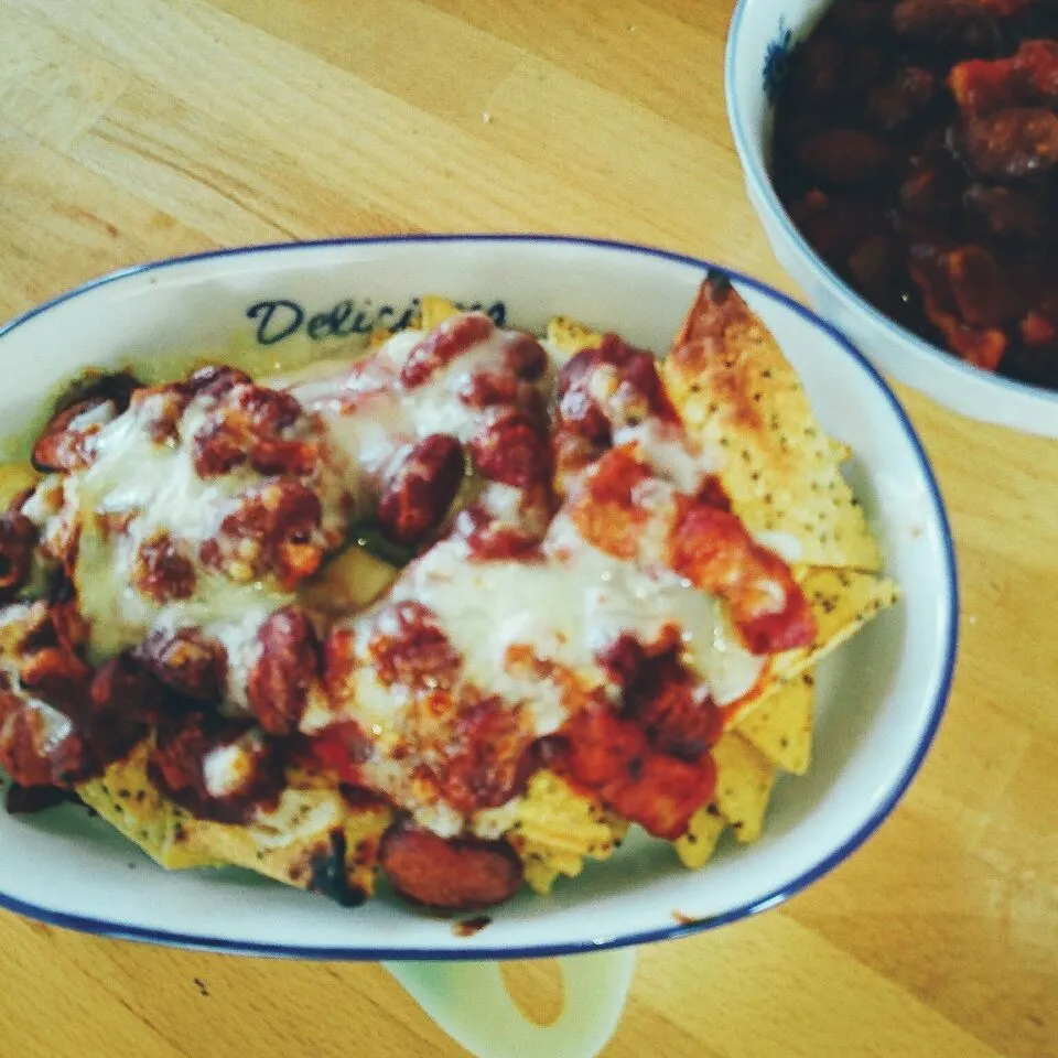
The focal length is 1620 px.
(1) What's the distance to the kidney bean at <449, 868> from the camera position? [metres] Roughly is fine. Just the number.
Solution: 0.24
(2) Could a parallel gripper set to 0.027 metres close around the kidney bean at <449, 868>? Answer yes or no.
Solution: yes
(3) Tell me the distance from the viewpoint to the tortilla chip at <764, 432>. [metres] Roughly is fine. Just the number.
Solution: 0.24
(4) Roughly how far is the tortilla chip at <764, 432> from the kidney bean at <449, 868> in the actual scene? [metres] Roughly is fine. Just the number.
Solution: 0.08
